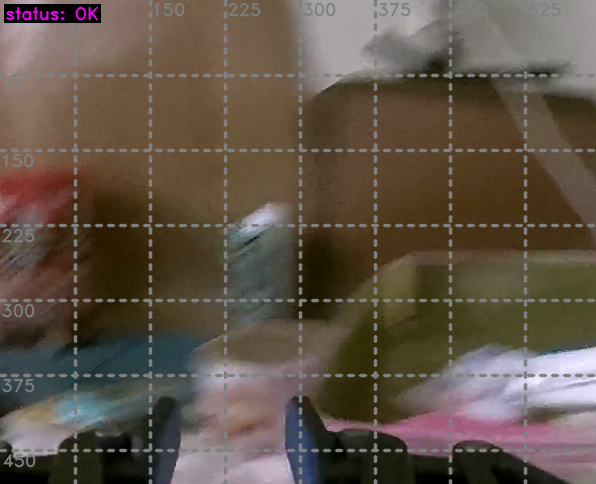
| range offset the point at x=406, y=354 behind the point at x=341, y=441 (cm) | 33.1 |
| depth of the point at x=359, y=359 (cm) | 32.9 |
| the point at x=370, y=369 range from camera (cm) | 36.4 |
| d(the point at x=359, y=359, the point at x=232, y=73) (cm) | 36.3 |
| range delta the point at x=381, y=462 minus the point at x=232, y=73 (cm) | -47.5 |
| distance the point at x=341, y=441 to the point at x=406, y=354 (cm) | 34.5 |
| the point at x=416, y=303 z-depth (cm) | 46.6 |
